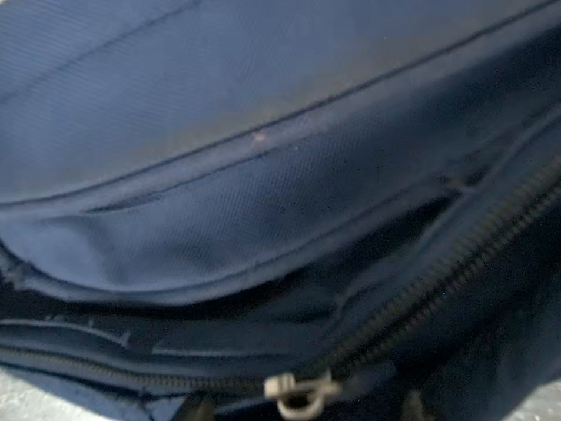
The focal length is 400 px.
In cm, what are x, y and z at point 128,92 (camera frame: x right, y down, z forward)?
(-3.6, -2.6, 9.5)

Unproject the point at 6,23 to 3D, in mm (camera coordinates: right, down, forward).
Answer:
(-64, -41, 95)

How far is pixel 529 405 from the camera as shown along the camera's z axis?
13.9cm

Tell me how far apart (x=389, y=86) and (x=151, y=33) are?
56mm

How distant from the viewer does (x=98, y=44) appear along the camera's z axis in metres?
0.094

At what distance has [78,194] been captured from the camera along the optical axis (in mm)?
100

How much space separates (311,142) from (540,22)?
58 millimetres

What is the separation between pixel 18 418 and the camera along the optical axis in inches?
6.95

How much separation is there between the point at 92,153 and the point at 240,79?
0.039 meters

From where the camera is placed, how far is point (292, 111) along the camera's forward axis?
9.0 cm

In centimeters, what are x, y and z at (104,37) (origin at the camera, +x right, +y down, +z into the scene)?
(-4.1, -3.8, 9.4)

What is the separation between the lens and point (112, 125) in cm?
9.6

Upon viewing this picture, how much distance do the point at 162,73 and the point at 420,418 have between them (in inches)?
3.61

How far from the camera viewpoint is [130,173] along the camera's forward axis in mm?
97

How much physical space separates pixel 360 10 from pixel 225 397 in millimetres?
91

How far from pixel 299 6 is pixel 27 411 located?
7.20 inches

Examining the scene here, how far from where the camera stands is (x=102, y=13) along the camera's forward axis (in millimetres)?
92

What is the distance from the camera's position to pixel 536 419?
139 mm
